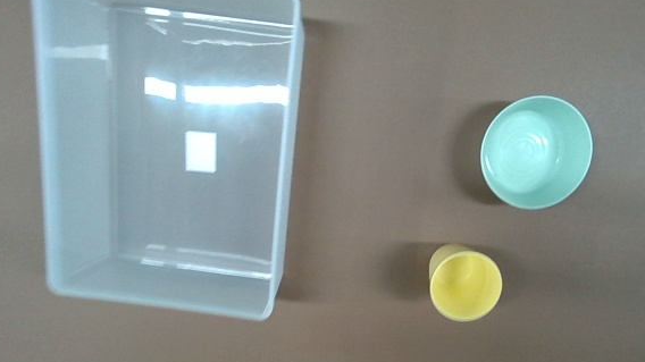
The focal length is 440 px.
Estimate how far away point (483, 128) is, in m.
0.51
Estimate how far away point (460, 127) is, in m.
0.51
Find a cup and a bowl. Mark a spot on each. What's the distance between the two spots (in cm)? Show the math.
Cup: at (466, 283), depth: about 54.7 cm
Bowl: at (537, 146), depth: about 51.2 cm
Gap across the image: about 17.8 cm
Depth gap = 54.7 - 51.2 = 3.5 cm
Distance = sqrt(gap across the image^2 + depth gap^2) = sqrt(17.8^2 + 3.5^2) = 18.1 cm
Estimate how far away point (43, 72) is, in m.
0.42
